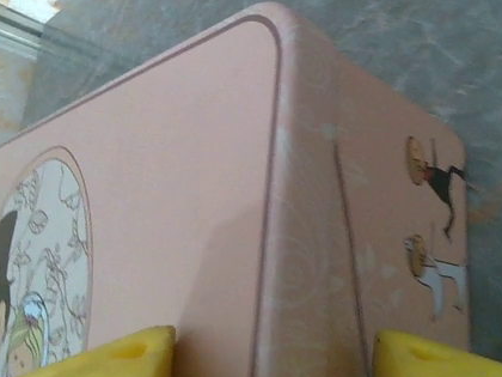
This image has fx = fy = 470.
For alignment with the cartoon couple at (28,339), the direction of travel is left.
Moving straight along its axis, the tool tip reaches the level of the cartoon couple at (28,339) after 1.5 in.
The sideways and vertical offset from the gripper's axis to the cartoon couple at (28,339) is 3.1 in to the left and 1.3 in down.
